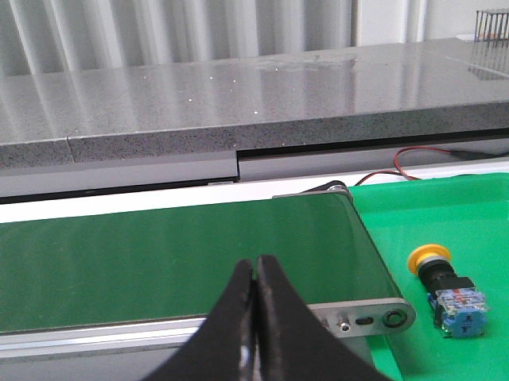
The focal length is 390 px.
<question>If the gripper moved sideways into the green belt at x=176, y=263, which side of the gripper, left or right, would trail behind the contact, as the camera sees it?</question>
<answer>Right.</answer>
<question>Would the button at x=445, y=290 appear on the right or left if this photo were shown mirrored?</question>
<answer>Left.</answer>
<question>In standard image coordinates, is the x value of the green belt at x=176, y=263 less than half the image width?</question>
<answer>Yes.</answer>
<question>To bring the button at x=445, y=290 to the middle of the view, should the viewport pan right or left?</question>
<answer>Right.</answer>
